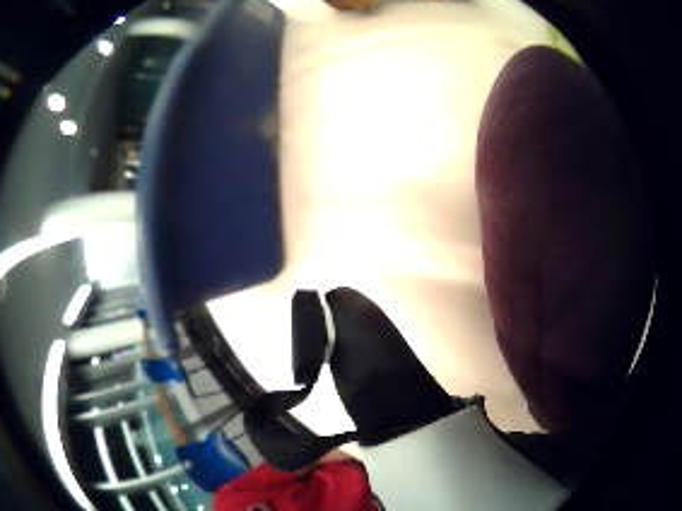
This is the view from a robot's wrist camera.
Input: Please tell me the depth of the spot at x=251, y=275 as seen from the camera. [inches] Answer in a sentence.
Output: Seen from the camera, the spot at x=251, y=275 lies at a depth of 4.6 inches.
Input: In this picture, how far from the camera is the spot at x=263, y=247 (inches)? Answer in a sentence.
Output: Along the camera's viewing axis, the spot at x=263, y=247 is 4.8 inches out.
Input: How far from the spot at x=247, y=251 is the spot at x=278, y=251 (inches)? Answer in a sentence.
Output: The estimated distance from the spot at x=247, y=251 to the spot at x=278, y=251 is 1.2 inches.
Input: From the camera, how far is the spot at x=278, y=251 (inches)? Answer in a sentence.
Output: Measured from the camera, the spot at x=278, y=251 is 5.4 inches away.
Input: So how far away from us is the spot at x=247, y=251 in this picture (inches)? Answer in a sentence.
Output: The range from the camera to the spot at x=247, y=251 is 4.4 inches.
